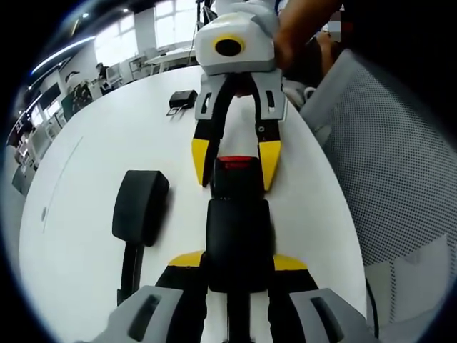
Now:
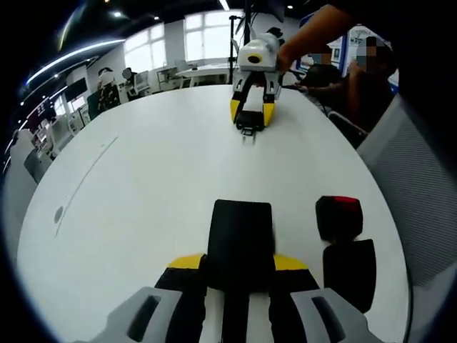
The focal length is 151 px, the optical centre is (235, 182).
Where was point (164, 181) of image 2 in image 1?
[110, 163]
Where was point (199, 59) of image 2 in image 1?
[170, 44]
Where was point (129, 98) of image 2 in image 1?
[103, 93]
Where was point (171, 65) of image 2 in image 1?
[141, 54]
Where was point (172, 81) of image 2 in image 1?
[144, 69]
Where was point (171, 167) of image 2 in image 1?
[116, 151]
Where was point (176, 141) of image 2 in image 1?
[124, 128]
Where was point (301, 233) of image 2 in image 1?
[202, 192]
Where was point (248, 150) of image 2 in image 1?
[175, 125]
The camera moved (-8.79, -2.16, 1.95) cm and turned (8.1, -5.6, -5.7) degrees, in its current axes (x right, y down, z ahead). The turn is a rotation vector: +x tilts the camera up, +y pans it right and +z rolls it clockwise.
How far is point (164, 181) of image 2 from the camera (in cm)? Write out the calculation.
Same point in image 1: (110, 163)
Lens distortion: too large to triangulate
Estimated depth ≈ 18.7 cm
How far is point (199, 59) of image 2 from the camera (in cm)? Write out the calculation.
Same point in image 1: (170, 44)
Lens distortion: too large to triangulate
Estimated depth ≈ 260.3 cm
